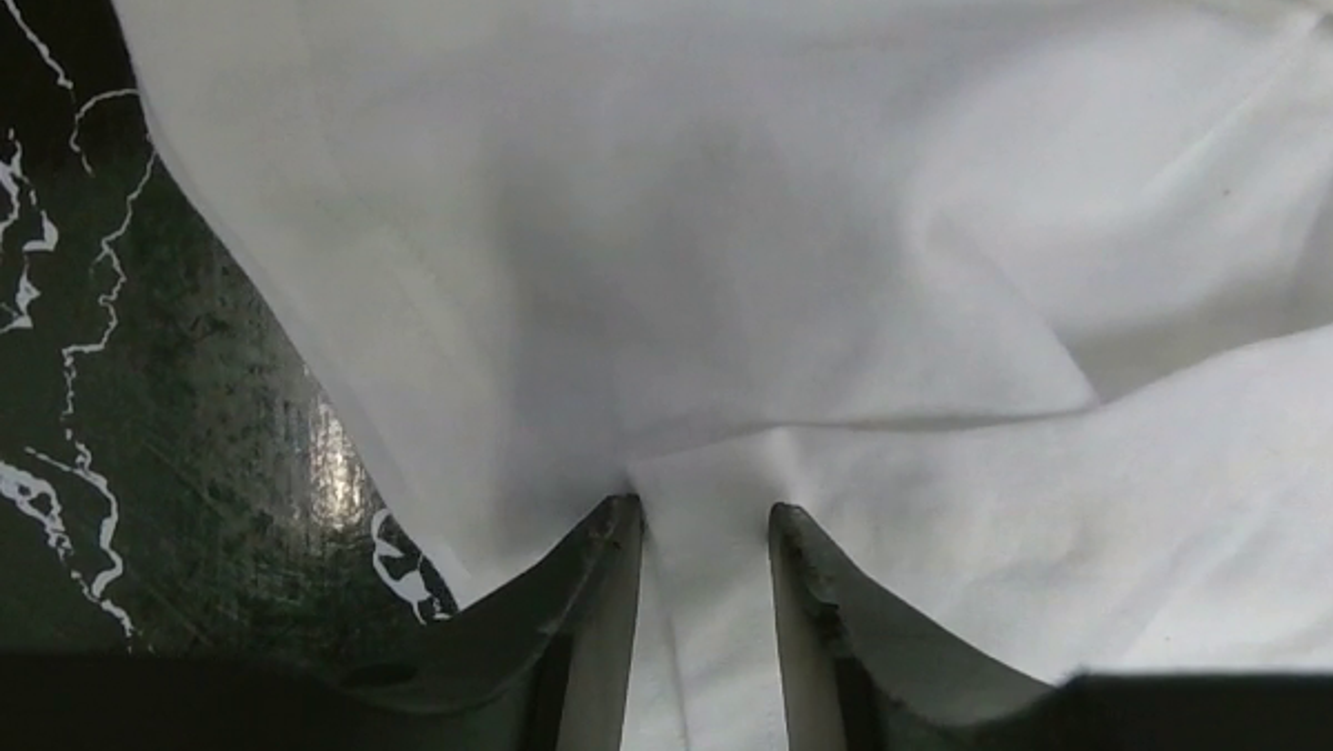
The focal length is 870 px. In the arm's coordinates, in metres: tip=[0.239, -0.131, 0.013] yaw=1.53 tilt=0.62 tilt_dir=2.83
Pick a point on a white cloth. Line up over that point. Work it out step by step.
White cloth: pixel (872, 198)
Going straight down, the gripper lands at: (697, 516)
Error right in the image ~ 0.029 m
Error up in the image ~ 0.055 m
Image right, in the arm's axes = (cos(yaw), sin(yaw)) = (cos(1.53), sin(1.53)) = (0.041, 0.999)
Image up, in the arm's axes = (-sin(yaw), cos(yaw)) = (-0.999, 0.041)
Move = error right * image right + error up * image up = 0.029 * (0.041, 0.999) + 0.055 * (-0.999, 0.041) = (-0.054, 0.031) m
Target = tip + move = (0.239, -0.131) + (-0.054, 0.031) = (0.185, -0.100) m
Length of the move = sqrt((-0.054)**2 + 0.031**2) = 0.062 m
Lined up already (within 0.02 m)? 0.062 >= 0.02, so no
